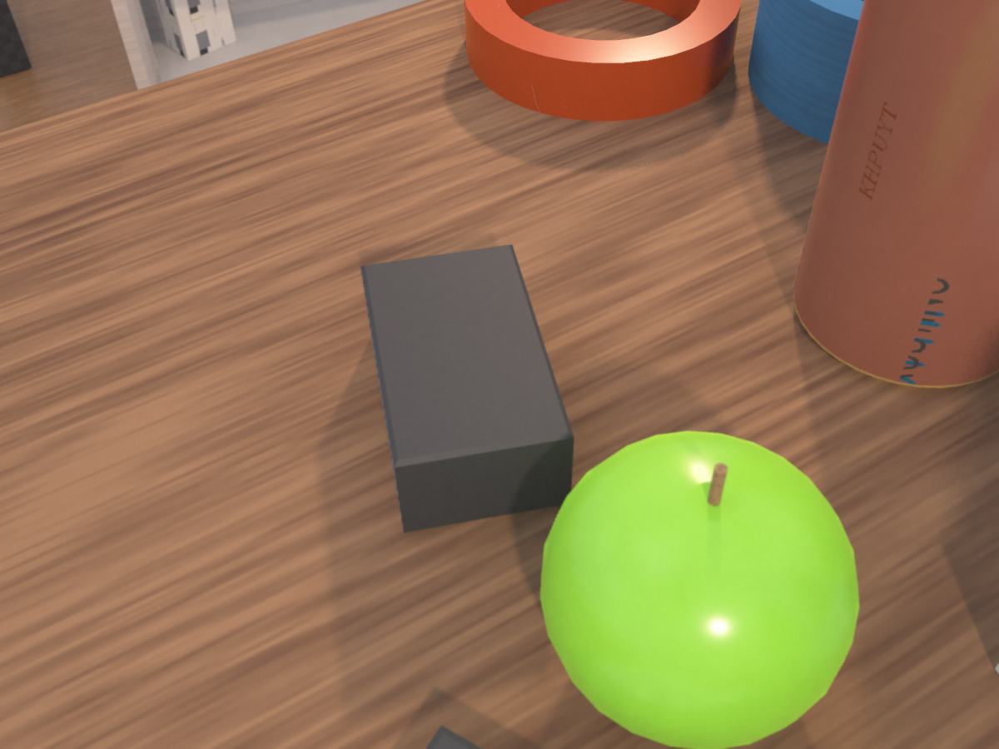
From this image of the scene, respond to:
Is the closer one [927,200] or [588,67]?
[927,200]

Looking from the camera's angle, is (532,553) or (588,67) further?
(588,67)

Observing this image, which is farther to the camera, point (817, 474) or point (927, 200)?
point (817, 474)

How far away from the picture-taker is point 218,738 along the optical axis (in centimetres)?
23.6

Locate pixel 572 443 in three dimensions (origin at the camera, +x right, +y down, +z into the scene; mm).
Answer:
(18, 17, 258)

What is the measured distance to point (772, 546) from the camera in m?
0.199

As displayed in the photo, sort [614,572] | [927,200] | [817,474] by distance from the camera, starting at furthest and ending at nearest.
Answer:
[817,474]
[927,200]
[614,572]

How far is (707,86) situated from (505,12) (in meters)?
0.081

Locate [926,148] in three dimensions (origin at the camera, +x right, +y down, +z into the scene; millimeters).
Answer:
(99, -52, 248)

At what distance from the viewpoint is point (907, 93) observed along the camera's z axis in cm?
24.4

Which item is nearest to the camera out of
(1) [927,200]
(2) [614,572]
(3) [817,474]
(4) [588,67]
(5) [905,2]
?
(2) [614,572]

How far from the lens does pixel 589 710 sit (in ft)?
0.785

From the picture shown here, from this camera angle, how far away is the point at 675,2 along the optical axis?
1.438ft

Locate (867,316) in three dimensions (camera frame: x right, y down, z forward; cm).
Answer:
(9.9, -1.6, 28.8)

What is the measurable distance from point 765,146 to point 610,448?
5.96 inches

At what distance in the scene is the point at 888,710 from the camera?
238 millimetres

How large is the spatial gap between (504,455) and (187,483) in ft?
0.292

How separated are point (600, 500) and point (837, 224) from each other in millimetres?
118

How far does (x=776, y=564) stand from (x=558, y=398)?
0.081 metres

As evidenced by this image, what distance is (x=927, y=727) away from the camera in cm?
23.5

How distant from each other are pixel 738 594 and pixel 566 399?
0.115m

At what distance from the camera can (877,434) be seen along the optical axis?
0.291 m

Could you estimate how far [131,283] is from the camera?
33.9 cm
